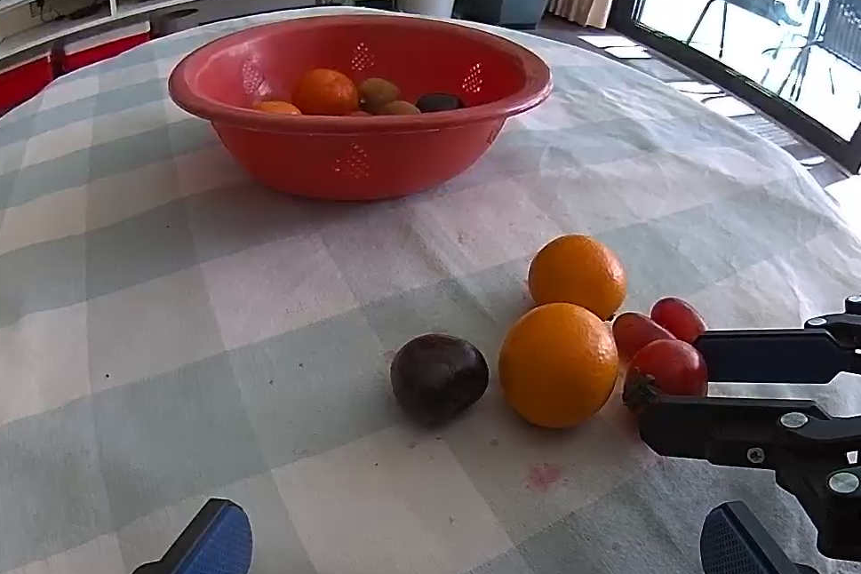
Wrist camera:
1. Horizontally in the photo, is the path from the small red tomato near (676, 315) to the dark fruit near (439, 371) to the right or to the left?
left
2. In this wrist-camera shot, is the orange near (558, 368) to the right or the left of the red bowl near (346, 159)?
right
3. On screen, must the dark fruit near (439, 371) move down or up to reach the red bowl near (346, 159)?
up
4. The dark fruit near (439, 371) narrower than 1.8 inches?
yes
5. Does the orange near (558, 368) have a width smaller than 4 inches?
yes
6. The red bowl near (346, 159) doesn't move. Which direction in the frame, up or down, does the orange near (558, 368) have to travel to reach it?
up
